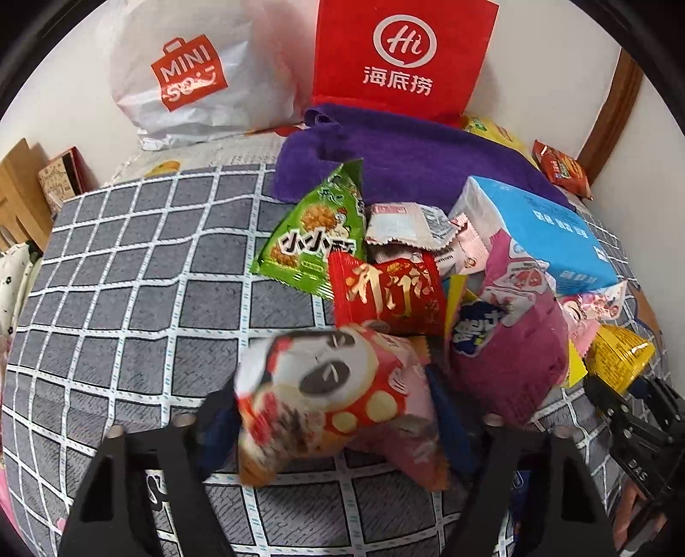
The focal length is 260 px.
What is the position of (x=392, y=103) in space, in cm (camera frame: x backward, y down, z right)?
(-28.7, -27.1, 7.6)

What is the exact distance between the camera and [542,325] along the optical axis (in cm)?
8.1

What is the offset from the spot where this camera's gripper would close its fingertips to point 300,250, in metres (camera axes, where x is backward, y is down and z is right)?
(-0.020, -0.062, -0.022)

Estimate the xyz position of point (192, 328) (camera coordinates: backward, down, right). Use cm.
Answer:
(-13.1, 1.7, -8.2)

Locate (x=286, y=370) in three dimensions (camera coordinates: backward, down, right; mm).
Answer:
(-75, 22, -15)

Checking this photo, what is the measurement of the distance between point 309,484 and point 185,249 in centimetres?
16.5

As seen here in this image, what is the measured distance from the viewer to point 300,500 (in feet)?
0.282

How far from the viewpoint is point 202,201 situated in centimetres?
19.1

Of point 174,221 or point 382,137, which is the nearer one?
point 174,221

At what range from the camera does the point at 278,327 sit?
0.141 m

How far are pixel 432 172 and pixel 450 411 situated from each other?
26.5cm

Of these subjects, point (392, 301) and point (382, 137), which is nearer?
point (392, 301)

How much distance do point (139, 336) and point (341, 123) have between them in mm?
339

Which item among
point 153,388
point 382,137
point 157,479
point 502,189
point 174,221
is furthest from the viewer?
point 382,137

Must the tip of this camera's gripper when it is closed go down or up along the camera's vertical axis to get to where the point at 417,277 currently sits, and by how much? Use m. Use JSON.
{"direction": "up", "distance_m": 0.045}

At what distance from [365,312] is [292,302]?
0.160 feet

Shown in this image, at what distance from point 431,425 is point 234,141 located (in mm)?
353

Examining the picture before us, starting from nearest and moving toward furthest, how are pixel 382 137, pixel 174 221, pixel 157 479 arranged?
1. pixel 157 479
2. pixel 174 221
3. pixel 382 137

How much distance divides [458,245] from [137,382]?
0.213 metres

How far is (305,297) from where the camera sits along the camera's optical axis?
0.508 feet

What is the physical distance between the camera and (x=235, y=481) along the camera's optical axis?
87 mm

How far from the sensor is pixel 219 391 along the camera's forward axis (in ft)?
0.272

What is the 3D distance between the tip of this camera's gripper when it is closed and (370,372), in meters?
0.055

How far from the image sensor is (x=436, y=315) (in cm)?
13.0

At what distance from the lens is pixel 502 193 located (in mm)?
148

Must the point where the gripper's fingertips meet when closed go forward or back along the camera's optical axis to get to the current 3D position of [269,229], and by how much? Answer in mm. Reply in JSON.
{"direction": "forward", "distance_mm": 52}

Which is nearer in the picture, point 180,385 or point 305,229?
point 180,385
